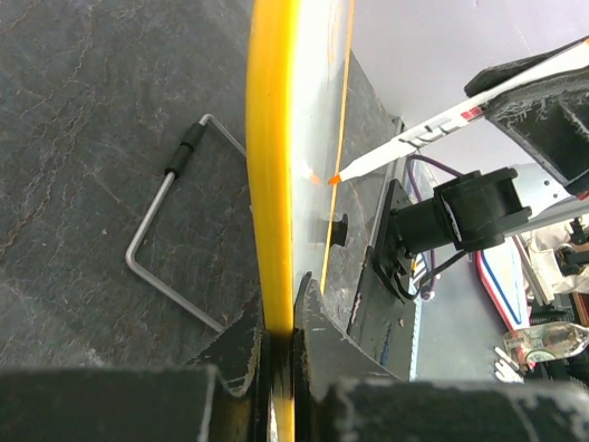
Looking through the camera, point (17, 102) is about 22.1 cm away.
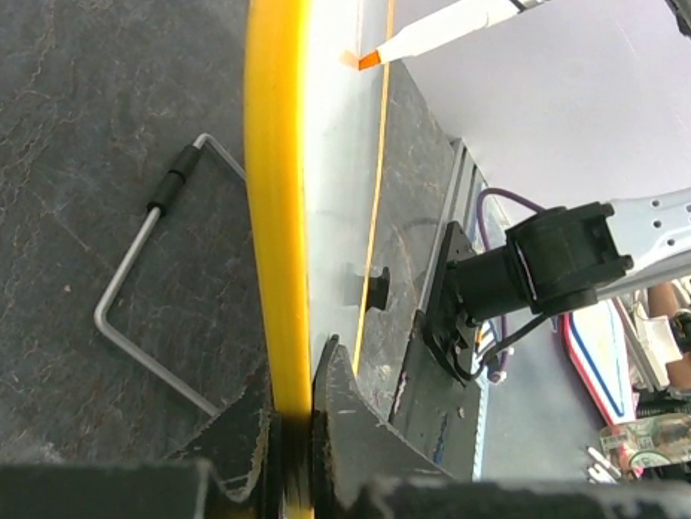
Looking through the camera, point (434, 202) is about 64.7 cm away.
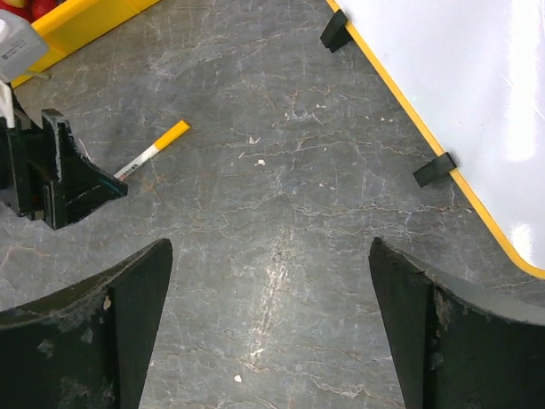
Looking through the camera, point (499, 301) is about 7.9 cm away.
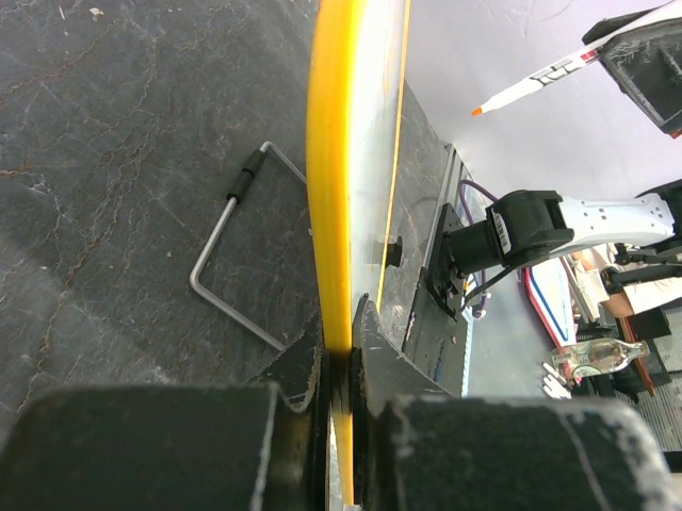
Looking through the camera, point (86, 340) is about 18.9 cm away.
